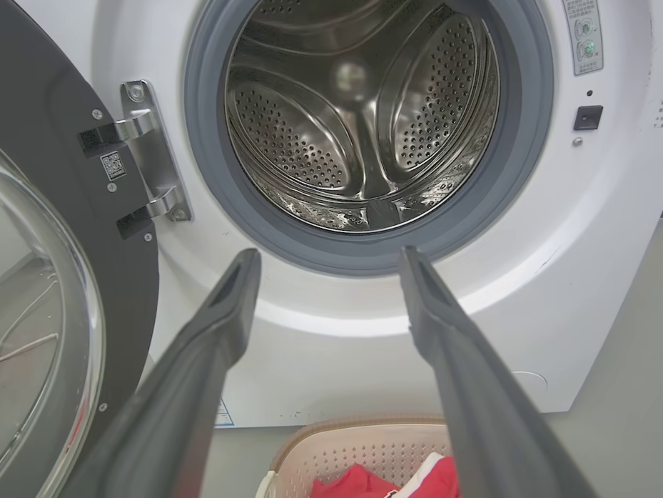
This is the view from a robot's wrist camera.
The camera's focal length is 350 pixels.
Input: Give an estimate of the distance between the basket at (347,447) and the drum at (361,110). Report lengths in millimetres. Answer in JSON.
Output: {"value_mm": 577}
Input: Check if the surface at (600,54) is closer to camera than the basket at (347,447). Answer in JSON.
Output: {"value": true}
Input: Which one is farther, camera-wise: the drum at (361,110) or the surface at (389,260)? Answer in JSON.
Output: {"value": "drum at (361,110)"}
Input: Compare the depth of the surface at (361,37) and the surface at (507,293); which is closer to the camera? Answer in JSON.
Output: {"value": "surface at (507,293)"}
